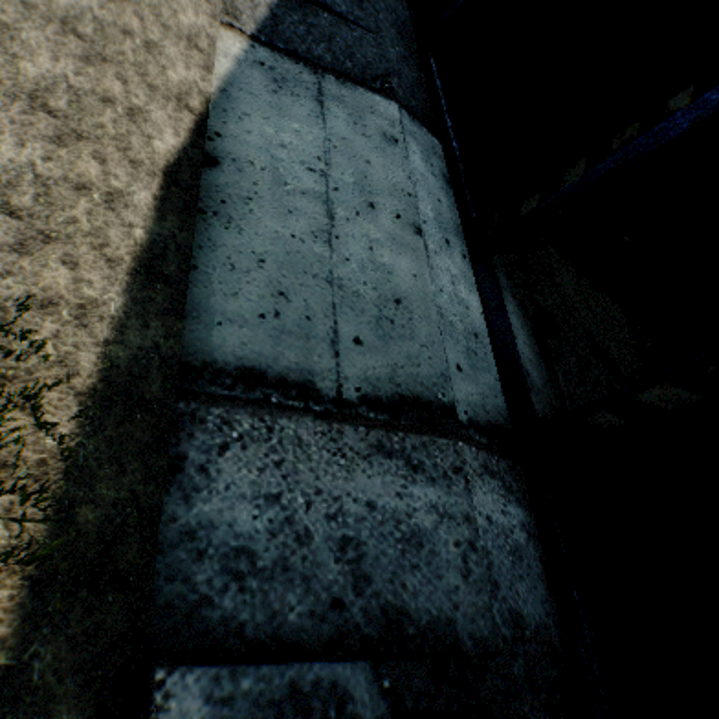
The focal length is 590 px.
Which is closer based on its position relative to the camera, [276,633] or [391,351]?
[276,633]

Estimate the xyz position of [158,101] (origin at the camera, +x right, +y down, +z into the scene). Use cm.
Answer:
(-171, -220, 493)

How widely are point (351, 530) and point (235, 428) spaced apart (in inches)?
39.4

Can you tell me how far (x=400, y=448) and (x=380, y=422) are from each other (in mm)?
240

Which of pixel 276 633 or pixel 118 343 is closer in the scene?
pixel 276 633

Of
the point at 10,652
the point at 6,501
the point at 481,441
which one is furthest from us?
the point at 481,441

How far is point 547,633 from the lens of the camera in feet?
14.4

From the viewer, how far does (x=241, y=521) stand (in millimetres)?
3568

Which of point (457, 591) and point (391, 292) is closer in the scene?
point (457, 591)

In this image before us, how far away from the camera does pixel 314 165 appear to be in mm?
5697

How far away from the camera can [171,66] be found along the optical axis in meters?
5.28

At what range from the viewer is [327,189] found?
5595 mm

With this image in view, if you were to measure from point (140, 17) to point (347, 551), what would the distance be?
499cm

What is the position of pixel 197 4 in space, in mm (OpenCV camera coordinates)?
(-1726, -3778, 6086)

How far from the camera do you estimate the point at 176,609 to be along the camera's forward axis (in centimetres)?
318

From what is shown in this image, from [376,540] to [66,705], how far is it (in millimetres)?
1888

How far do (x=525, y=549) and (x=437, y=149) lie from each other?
5050mm

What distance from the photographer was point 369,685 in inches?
131

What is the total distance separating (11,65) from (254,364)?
8.65 feet

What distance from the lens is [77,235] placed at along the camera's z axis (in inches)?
149

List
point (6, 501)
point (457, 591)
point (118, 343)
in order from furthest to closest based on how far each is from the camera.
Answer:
point (457, 591), point (118, 343), point (6, 501)

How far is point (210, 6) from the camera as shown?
6263 mm

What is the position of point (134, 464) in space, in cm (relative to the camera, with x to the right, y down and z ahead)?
(-127, 59, 339)
